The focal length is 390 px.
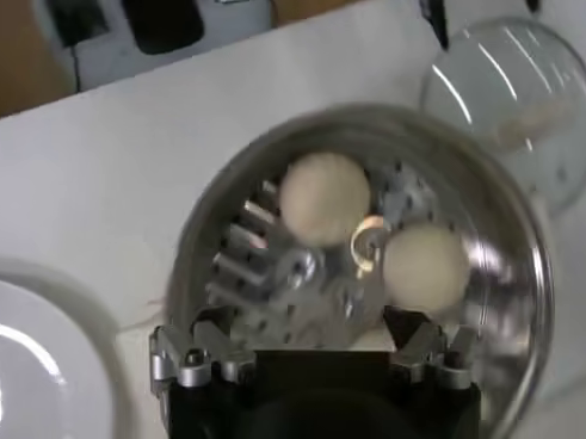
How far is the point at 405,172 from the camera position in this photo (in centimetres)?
35.7

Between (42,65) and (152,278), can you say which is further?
(42,65)

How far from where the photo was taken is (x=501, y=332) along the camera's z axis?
0.330 m

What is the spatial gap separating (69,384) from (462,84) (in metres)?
0.609

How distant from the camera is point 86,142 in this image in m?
0.444

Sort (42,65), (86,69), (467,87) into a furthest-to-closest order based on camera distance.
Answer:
1. (42,65)
2. (86,69)
3. (467,87)

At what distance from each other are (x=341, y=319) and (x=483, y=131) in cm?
36.0

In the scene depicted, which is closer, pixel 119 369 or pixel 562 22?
pixel 119 369

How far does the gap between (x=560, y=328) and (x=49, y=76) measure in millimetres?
1322

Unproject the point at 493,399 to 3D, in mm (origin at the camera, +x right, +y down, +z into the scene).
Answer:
(157, 141, 304)

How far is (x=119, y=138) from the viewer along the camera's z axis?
17.77 inches

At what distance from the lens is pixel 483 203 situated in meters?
0.339

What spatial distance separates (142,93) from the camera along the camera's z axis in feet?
1.504

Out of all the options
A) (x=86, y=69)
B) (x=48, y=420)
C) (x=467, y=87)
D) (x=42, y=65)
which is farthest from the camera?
(x=42, y=65)

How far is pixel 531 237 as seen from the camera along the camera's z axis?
1.012 feet

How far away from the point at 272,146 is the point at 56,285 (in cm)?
32.0

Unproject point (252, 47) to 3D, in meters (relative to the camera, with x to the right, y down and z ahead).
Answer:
(-0.051, -0.214, 0.485)

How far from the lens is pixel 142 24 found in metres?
0.942

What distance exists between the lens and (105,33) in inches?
36.76

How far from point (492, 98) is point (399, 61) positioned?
5.62 inches

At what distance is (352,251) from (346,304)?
4.7cm

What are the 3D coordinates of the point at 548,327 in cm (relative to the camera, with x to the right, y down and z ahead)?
(19.8, 8.4, 30.1)

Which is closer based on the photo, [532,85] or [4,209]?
[4,209]
